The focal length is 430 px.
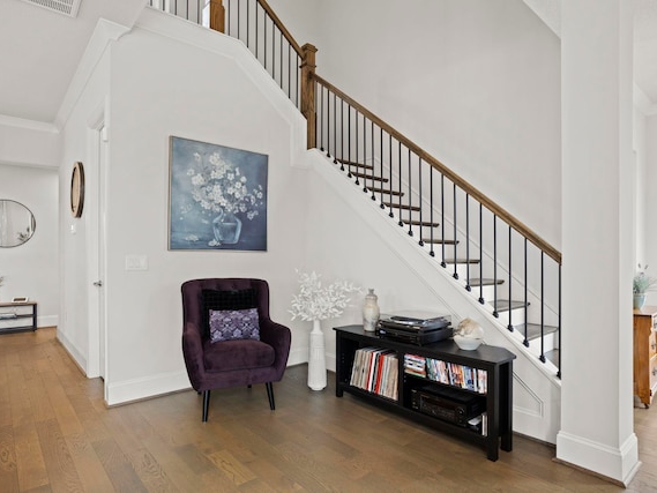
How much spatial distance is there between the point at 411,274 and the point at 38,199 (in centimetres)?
605

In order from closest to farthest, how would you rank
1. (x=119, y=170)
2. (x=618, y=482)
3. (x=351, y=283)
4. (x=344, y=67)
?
(x=618, y=482) → (x=119, y=170) → (x=351, y=283) → (x=344, y=67)

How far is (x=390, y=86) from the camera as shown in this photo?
5.24 m

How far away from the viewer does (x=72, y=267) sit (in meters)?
4.91

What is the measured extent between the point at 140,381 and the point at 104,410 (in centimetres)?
33

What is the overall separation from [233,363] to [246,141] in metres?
2.14

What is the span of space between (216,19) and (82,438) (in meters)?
3.82

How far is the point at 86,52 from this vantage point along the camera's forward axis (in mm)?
3671

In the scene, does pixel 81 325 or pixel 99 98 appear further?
pixel 81 325

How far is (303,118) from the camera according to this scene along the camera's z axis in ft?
15.0

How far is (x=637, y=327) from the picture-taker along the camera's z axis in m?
3.42

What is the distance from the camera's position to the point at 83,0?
2.90 m

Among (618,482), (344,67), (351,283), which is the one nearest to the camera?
(618,482)

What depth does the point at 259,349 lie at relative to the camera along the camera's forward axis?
3.19 m

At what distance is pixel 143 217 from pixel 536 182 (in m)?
3.46

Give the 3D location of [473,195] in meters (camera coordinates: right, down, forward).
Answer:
(1.03, -0.36, 3.03)

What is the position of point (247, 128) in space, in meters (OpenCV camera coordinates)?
(-0.79, -1.15, 4.15)

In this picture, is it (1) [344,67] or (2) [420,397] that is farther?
(1) [344,67]

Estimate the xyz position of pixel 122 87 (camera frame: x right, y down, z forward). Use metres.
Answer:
(-1.64, -1.27, 3.39)

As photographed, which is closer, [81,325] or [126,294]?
[126,294]

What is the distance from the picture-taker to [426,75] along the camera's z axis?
4.82m

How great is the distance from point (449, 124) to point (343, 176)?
140 cm

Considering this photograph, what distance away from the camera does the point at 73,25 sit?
10.7 ft
